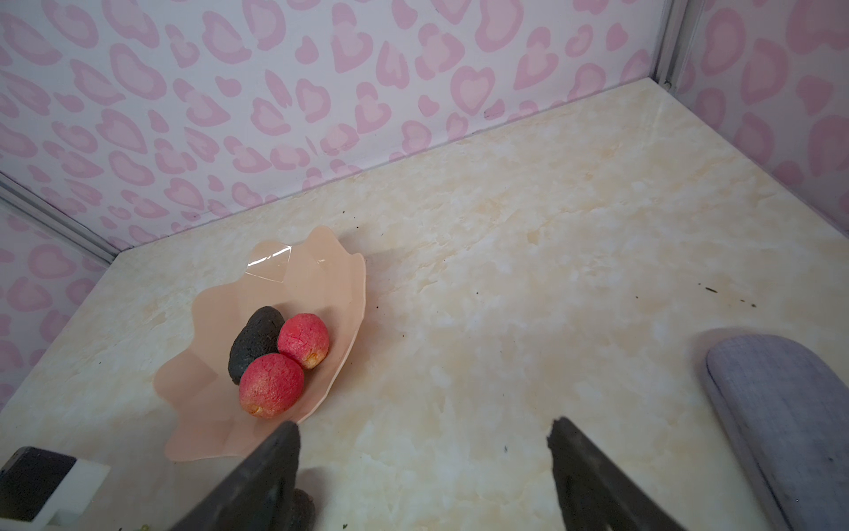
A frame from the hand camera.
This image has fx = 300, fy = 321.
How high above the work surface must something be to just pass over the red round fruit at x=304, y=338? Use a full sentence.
The top of the red round fruit at x=304, y=338 is 5.7 centimetres above the work surface.
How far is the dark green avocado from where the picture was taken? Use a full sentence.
The range from the camera to the dark green avocado is 32.5 centimetres.
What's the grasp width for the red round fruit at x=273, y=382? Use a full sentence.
For the red round fruit at x=273, y=382, the width is 5.5 centimetres.
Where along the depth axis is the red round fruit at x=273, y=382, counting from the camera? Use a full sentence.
In this image, the depth of the red round fruit at x=273, y=382 is roughly 27.5 centimetres.
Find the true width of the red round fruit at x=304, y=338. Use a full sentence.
A gripper closing on the red round fruit at x=304, y=338 needs an opening of about 5.4 centimetres.
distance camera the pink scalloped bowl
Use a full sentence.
The camera is separated from the pink scalloped bowl by 39.6 centimetres.
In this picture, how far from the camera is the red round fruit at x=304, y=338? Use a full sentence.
The camera is separated from the red round fruit at x=304, y=338 by 30.7 centimetres.
